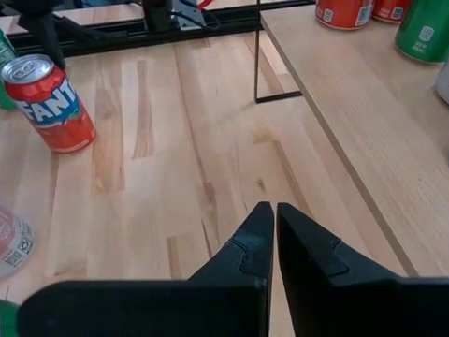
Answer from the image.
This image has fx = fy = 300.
Sorting the tall can at (38, 85) and the green can at (433, 27) by pixel row counted from the top, smallest first, which ends up first in the list: the tall can at (38, 85) or the green can at (433, 27)?
The green can
Horizontally in the camera view, the space between the green can at (433, 27) and the tall can at (38, 85) lies on which side of the green can at (433, 27), left or right?
Left
If a cursor moved straight across the picture from left to right, would it pass the green can at (433, 27) before the tall can at (38, 85)?
No
A scan reads the image's pixels row by row starting from the top. Which does it reach first, the green can at (433, 27) or the tall can at (38, 85)?
The green can
